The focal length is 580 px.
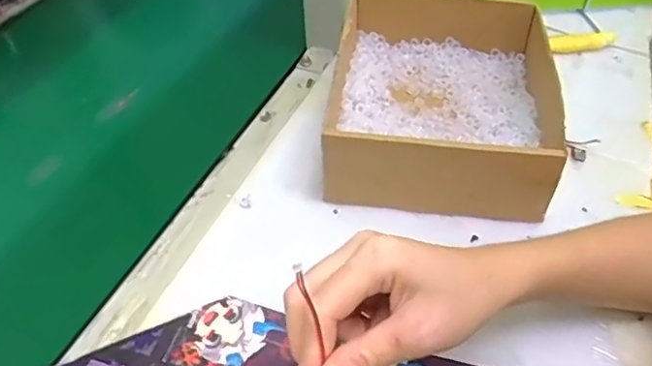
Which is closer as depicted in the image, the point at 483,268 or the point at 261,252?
the point at 483,268

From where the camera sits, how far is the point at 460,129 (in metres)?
0.482

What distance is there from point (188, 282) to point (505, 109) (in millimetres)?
289

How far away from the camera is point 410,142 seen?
38.3cm

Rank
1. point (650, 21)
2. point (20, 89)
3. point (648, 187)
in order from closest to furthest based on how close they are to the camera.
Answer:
point (648, 187)
point (650, 21)
point (20, 89)

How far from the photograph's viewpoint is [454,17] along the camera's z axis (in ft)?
1.718

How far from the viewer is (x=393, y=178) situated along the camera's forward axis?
41.3 cm

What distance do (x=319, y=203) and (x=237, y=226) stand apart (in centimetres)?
6.1

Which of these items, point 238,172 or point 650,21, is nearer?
point 238,172

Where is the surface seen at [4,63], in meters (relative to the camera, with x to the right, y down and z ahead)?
(-0.354, -0.135, 0.690)

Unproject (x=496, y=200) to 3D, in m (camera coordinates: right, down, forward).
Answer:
(0.125, 0.013, 0.414)

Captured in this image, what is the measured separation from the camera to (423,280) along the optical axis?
264mm

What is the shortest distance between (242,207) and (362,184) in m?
0.091

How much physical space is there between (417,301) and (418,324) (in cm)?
1.0

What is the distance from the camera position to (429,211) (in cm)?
43.0

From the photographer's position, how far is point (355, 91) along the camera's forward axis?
19.80 inches

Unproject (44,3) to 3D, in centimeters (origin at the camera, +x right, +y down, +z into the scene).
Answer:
(-31.4, -20.3, 68.8)

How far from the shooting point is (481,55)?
0.535 meters

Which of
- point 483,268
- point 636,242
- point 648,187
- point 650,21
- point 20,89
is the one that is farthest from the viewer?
point 20,89

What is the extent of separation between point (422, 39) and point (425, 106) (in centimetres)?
8.7

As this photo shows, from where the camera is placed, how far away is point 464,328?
0.263m

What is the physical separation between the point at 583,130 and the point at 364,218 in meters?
0.211

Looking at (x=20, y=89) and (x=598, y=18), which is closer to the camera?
(x=598, y=18)
